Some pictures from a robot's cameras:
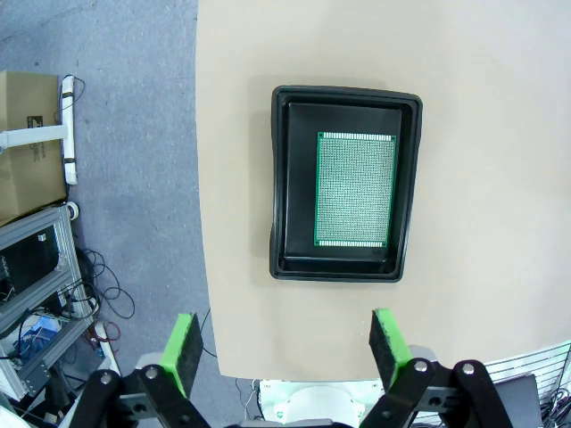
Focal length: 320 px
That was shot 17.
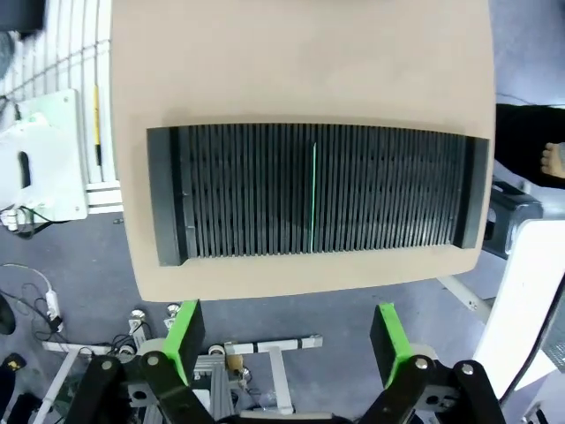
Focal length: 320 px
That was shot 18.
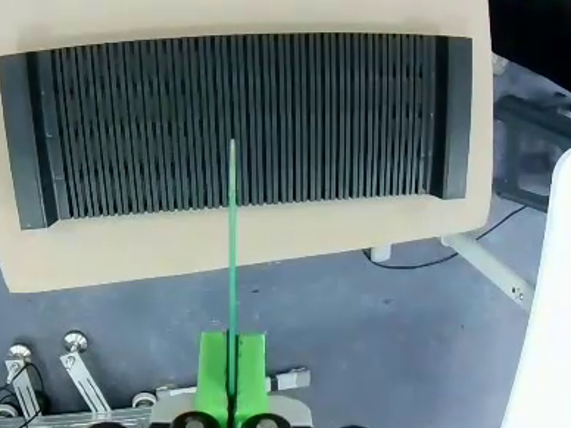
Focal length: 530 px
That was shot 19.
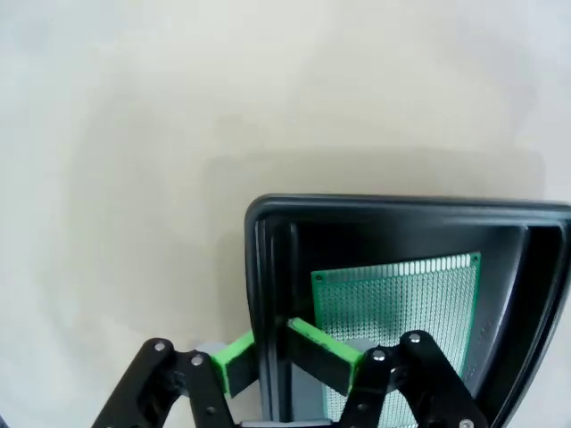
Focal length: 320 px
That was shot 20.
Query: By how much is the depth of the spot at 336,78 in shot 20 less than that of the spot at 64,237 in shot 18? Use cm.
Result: 118 centimeters
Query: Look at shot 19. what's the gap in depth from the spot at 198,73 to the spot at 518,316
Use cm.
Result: 136 centimeters
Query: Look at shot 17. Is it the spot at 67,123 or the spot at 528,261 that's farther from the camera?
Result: the spot at 67,123
